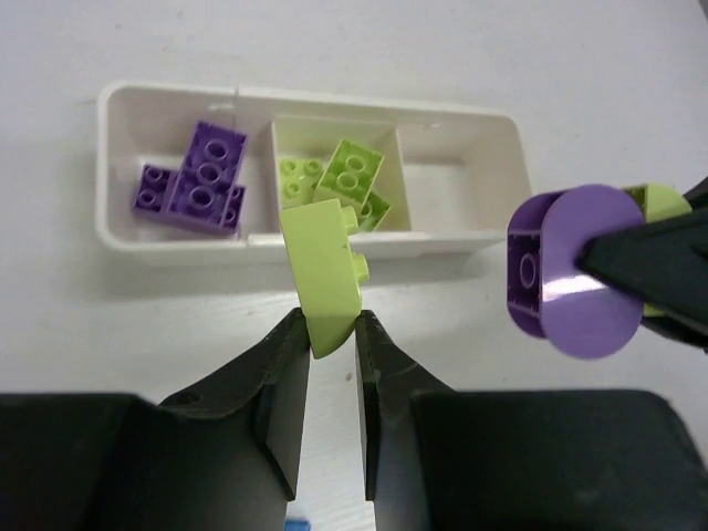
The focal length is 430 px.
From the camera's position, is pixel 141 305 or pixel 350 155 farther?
pixel 350 155

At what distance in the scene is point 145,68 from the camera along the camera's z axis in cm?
30.2

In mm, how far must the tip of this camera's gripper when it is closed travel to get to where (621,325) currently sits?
101

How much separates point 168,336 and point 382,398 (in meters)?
0.224

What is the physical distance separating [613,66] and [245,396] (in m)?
0.543

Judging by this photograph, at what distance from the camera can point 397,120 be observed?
0.964ft

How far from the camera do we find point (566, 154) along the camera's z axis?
40.6 centimetres

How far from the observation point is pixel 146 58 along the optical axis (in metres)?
0.304

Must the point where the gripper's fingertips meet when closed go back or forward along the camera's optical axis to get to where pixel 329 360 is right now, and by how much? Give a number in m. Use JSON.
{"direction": "forward", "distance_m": 0.141}

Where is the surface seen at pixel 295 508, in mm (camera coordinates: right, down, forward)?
(-37, 144, 262)

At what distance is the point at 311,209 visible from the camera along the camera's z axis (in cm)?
13.3

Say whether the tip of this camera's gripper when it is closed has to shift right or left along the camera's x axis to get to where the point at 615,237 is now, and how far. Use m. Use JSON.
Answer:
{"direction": "right", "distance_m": 0.095}

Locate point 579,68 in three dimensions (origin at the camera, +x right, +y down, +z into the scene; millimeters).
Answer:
(230, -211, 443)

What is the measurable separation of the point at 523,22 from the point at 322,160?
0.284m

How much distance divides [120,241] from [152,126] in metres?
0.088

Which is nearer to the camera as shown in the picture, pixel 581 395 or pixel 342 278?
pixel 581 395

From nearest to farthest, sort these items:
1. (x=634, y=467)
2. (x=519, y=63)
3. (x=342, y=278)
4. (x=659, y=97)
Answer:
(x=634, y=467) < (x=342, y=278) < (x=519, y=63) < (x=659, y=97)

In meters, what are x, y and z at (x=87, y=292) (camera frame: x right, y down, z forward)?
(-0.161, 0.012, 0.256)

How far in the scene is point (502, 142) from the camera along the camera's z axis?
319 millimetres

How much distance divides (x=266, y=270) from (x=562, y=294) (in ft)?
0.634

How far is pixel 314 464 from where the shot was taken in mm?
271

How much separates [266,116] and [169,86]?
0.187 feet

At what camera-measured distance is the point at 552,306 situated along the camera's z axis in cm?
15.3

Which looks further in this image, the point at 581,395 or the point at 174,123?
the point at 174,123

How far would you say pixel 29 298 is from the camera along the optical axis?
0.247 m

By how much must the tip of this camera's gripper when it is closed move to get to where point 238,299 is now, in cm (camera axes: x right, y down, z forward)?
(-7.1, 0.2, 13.3)

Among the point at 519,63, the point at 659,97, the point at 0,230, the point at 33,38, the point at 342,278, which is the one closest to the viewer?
the point at 342,278
